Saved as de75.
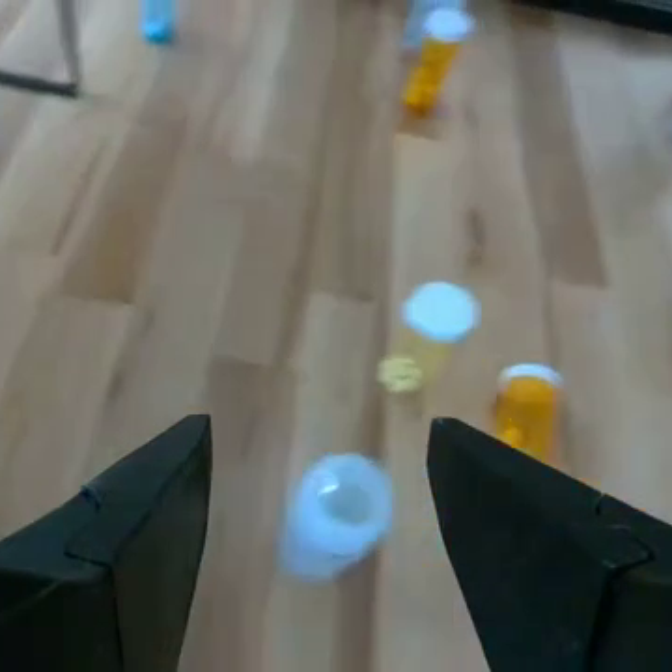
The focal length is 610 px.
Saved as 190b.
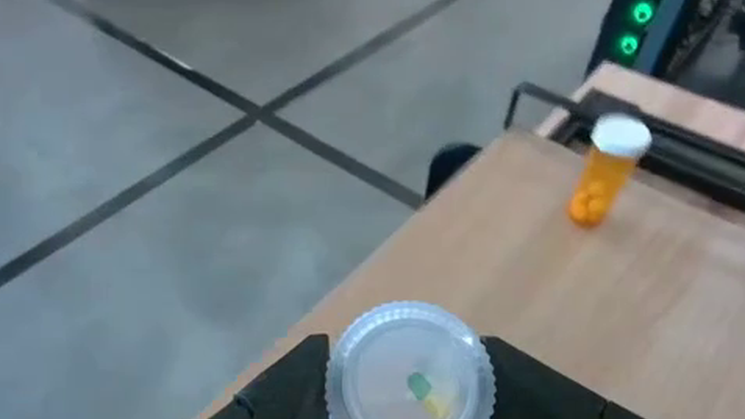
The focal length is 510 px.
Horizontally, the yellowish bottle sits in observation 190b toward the right.
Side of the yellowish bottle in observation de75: right.
